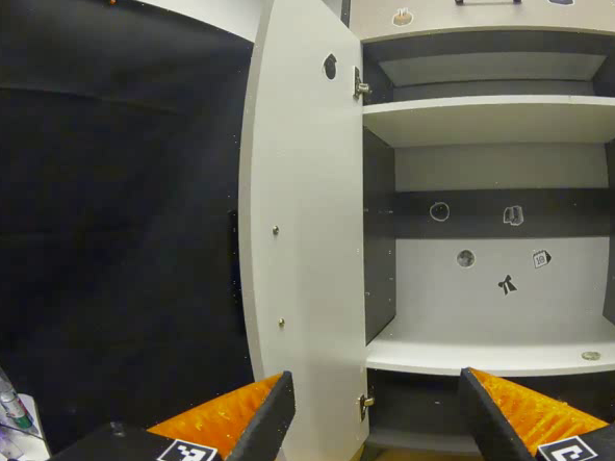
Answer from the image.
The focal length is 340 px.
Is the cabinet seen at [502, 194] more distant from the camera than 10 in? yes
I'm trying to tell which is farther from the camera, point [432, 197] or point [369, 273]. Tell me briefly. Probably point [432, 197].
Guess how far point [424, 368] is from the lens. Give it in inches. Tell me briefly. 17.3 in or so.
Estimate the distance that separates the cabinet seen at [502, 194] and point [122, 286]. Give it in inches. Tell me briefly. Just about 36.4 in.
